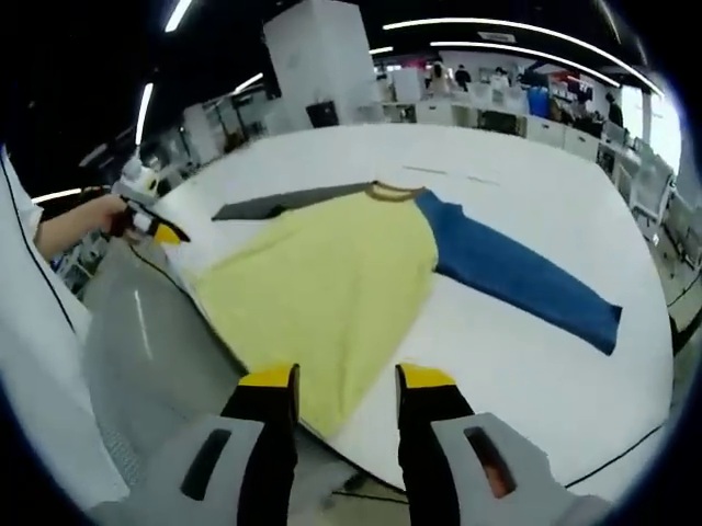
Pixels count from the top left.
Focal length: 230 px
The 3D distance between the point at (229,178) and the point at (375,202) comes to 83.3 centimetres.
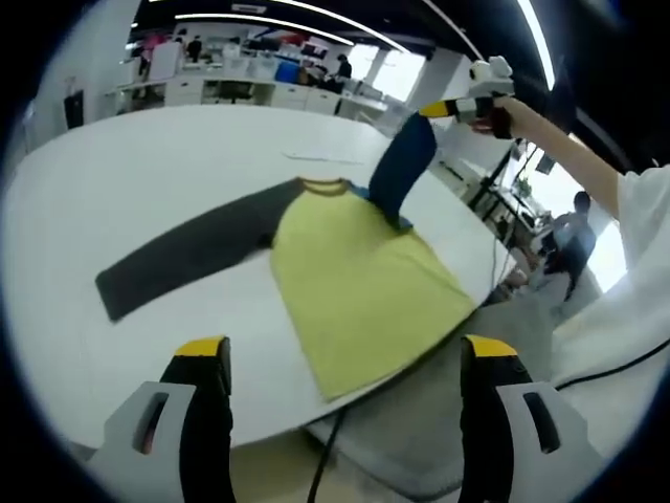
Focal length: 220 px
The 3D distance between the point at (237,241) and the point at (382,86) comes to 689.0 centimetres.
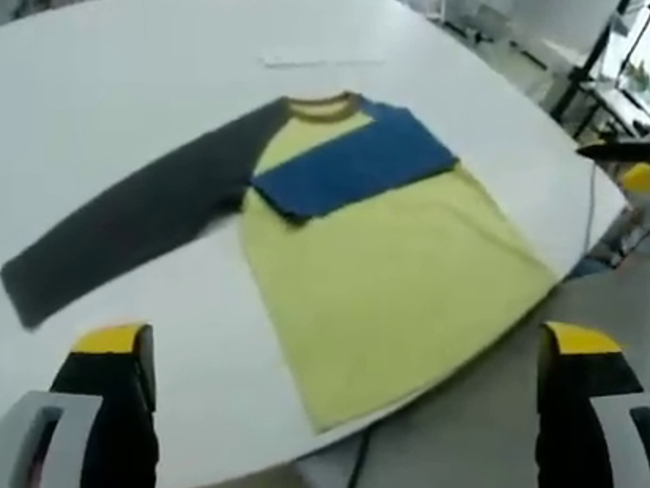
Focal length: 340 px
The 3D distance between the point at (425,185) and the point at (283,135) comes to 21.2 centimetres.
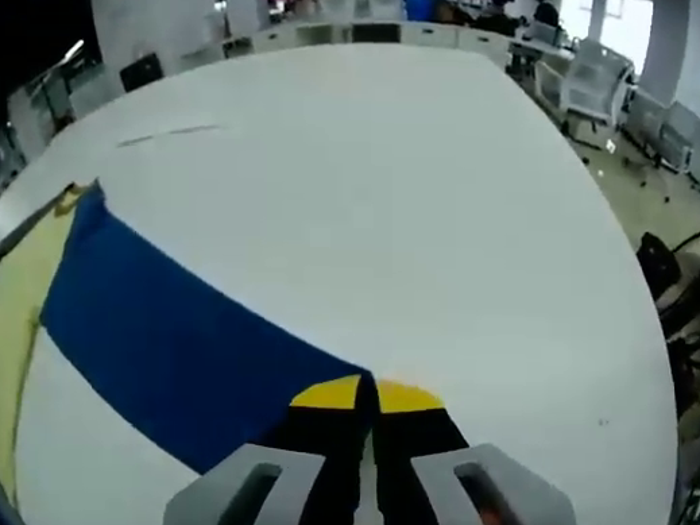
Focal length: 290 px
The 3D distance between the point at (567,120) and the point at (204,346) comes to 236.6 centimetres.
